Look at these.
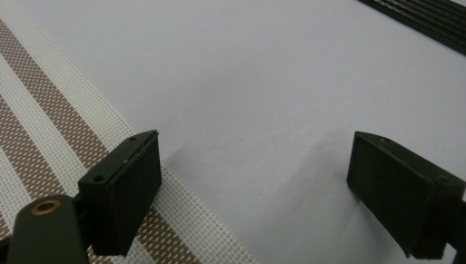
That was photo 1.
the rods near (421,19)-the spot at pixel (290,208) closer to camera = spot at pixel (290,208)
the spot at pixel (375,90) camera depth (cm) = 12.0
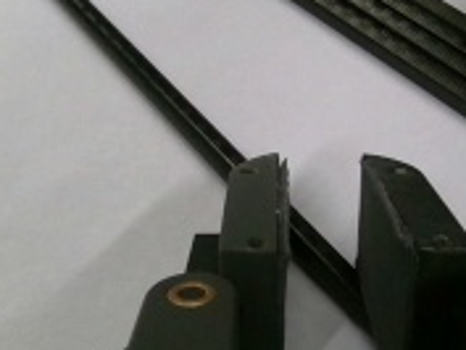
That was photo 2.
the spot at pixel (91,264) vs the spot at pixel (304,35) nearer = spot at pixel (91,264)
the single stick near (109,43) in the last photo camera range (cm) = 12.9
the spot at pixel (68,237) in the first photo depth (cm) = 4.9
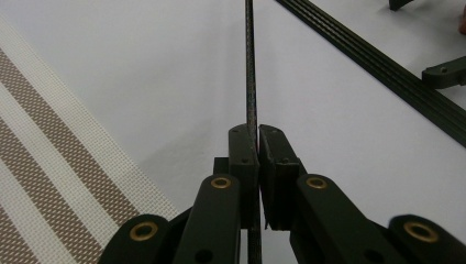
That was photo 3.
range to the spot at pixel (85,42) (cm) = 16.1
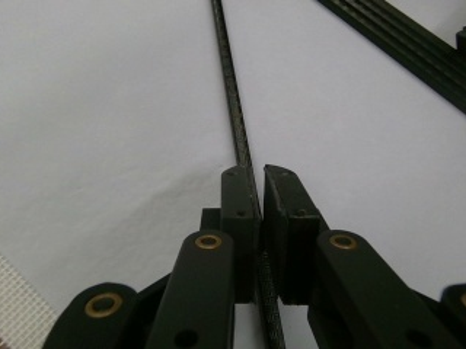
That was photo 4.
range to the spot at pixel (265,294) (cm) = 9.5
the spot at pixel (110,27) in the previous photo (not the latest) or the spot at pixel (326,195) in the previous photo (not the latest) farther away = spot at pixel (110,27) in the previous photo (not the latest)
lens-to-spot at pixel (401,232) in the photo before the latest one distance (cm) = 5.4
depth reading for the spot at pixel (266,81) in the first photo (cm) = 12.5
